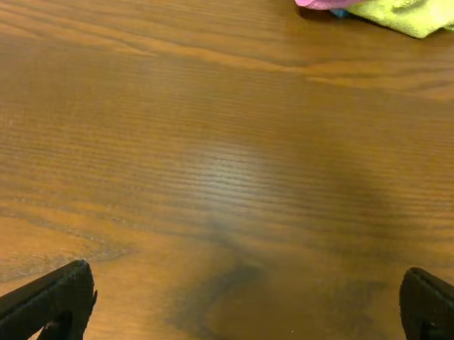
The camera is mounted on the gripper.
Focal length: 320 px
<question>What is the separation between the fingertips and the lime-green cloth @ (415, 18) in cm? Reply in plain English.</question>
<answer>Something like 35.2 cm.</answer>
